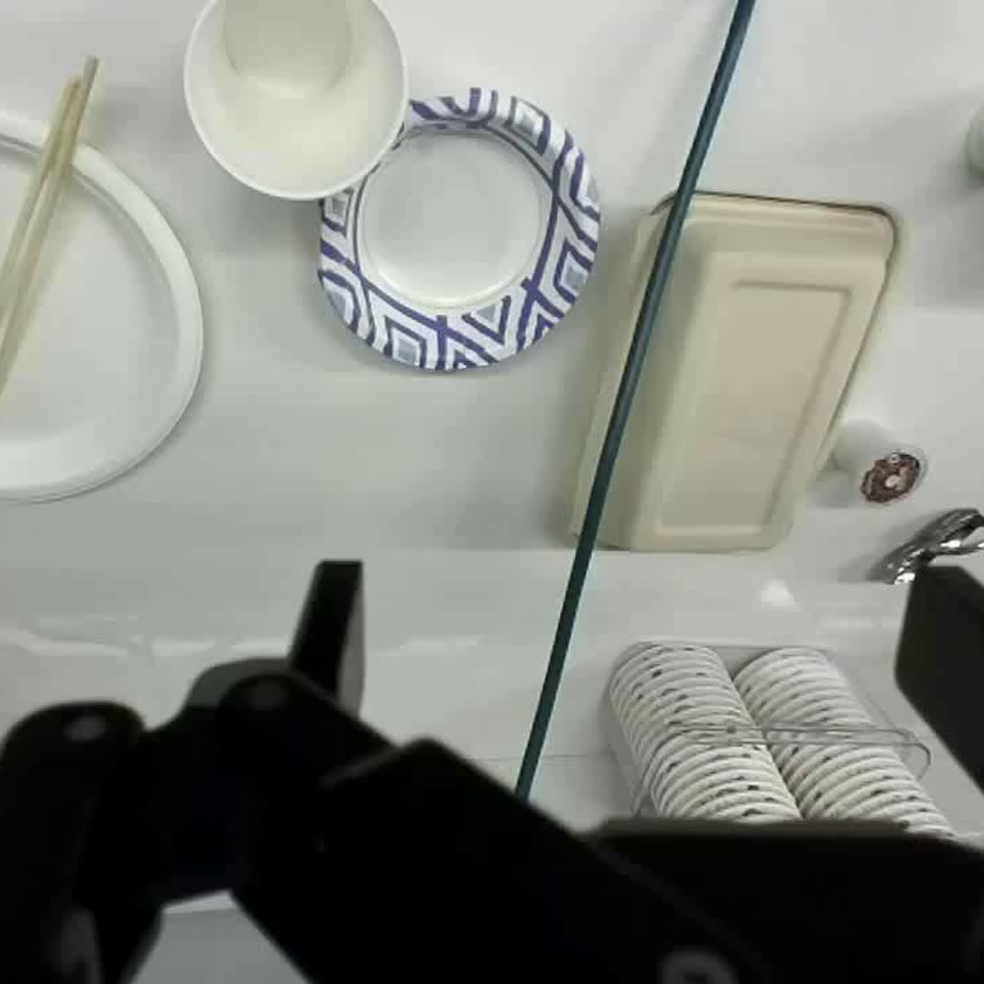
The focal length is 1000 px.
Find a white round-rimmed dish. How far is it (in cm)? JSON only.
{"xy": [461, 237], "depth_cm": 55.6}
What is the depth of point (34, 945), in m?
0.08
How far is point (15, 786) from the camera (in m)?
0.10
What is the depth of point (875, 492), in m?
0.65
